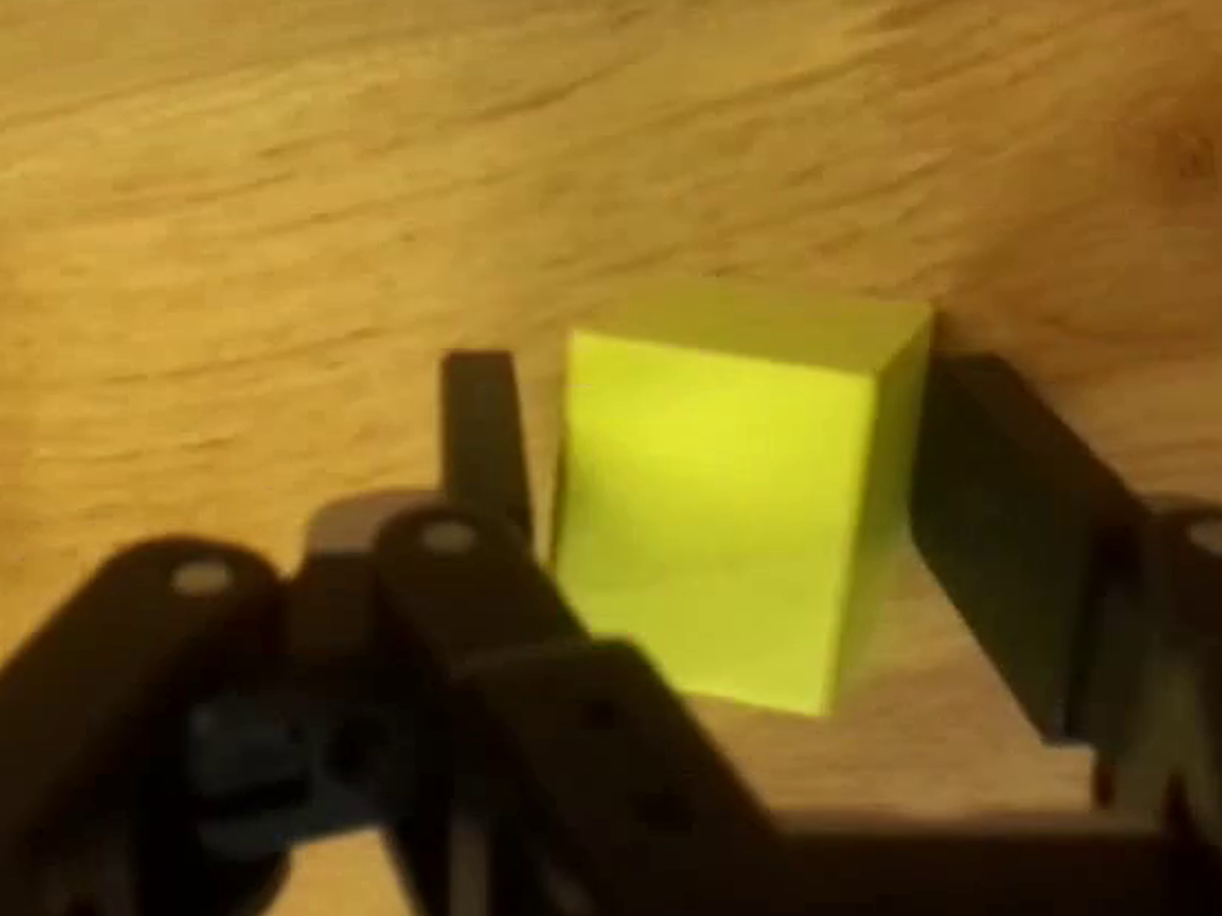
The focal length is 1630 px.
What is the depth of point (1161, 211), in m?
0.16
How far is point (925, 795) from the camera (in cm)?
18.1
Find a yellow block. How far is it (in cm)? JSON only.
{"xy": [744, 384], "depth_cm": 14.5}
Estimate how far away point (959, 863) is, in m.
0.09
